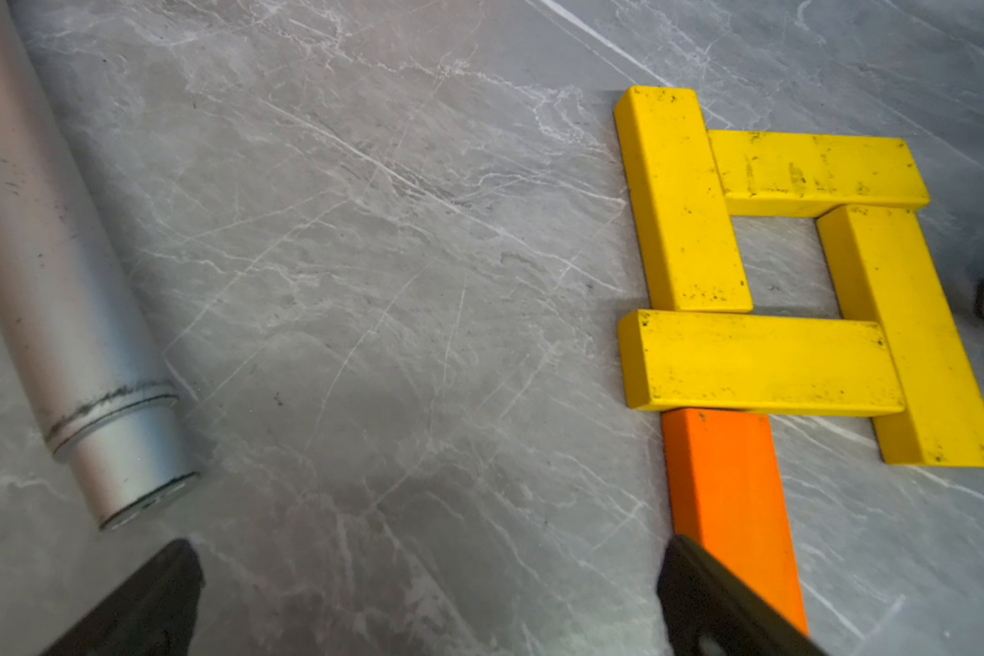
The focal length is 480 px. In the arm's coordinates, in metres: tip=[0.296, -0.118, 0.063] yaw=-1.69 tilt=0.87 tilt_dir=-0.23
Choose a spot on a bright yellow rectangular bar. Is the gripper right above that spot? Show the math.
Bright yellow rectangular bar: at (888, 288)
Spot straight below the gripper: (411, 543)
Offset right in the picture: about 0.174 m
Offset up in the picture: about 0.078 m
Picture right, in the arm's axes = (cos(yaw), sin(yaw)) = (cos(-1.69), sin(-1.69)) = (-0.119, -0.993)
Picture up, in the arm's axes = (-sin(yaw), cos(yaw)) = (0.993, -0.119)
Move = offset right * picture right + offset up * picture up = 0.174 * (-0.119, -0.993) + 0.078 * (0.993, -0.119) = (0.057, -0.182) m
New position = tip + move = (0.296, -0.118) + (0.057, -0.182) = (0.353, -0.300) m
Distance to move = sqrt(0.057^2 + (-0.182)^2) = 0.191 m
Lined up (within 0.02 m)? 0.191 >= 0.02, so no
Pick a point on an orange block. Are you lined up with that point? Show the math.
Orange block: at (728, 503)
Spot straight below the gripper: (411, 543)
Offset right in the picture: about 0.094 m
Offset up in the picture: about 0.010 m
Picture right, in the arm's axes = (cos(yaw), sin(yaw)) = (cos(-1.69), sin(-1.69)) = (-0.119, -0.993)
Picture up, in the arm's axes = (-sin(yaw), cos(yaw)) = (0.993, -0.119)
Move = offset right * picture right + offset up * picture up = 0.094 * (-0.119, -0.993) + 0.010 * (0.993, -0.119) = (-0.001, -0.095) m
New position = tip + move = (0.296, -0.118) + (-0.001, -0.095) = (0.295, -0.213) m
Distance to move = sqrt((-0.001)^2 + (-0.095)^2) = 0.095 m
Lined up (within 0.02 m)? 0.095 >= 0.02, so no
